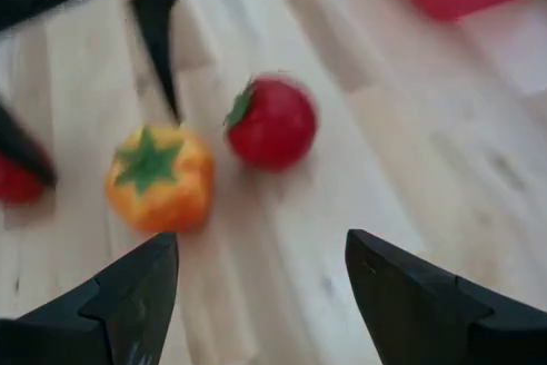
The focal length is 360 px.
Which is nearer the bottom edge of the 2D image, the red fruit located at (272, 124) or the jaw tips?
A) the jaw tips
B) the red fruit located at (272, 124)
A
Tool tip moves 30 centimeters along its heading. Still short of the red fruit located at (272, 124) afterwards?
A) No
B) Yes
A
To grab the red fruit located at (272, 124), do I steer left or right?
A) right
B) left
A
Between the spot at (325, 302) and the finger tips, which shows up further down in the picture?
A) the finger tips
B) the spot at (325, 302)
B
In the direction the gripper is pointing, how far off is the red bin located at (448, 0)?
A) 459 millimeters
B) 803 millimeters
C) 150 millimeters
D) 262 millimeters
D
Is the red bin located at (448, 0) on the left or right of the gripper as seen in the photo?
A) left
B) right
B
